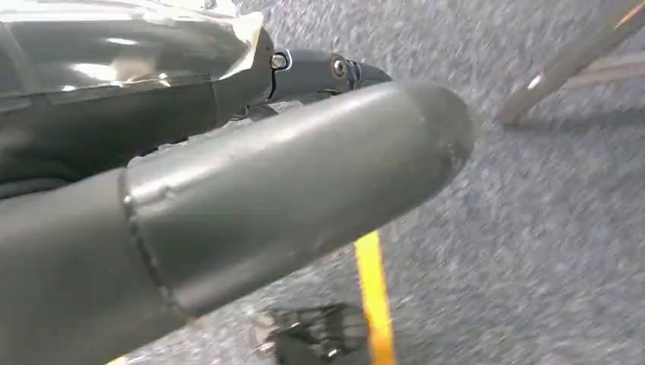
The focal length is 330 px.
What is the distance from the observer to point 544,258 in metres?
0.391

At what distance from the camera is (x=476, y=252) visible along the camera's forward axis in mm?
396

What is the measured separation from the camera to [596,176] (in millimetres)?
391

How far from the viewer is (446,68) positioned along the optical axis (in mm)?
409

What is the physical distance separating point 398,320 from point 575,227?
24.2 cm

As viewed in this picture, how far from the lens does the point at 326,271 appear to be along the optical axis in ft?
1.342

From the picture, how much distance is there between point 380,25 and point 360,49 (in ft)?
0.134

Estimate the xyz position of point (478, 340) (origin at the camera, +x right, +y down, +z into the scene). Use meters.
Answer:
(0.181, 0.189, 0.391)

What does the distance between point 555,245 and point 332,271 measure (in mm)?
272

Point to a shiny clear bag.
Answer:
(115, 38)

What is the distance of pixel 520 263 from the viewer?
392mm

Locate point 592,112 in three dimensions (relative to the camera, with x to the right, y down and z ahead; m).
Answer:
(0.325, -0.088, 0.395)

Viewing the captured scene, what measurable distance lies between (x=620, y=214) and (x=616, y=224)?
1.3 cm

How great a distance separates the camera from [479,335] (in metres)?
0.391

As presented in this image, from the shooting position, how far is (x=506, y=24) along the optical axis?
0.407 metres
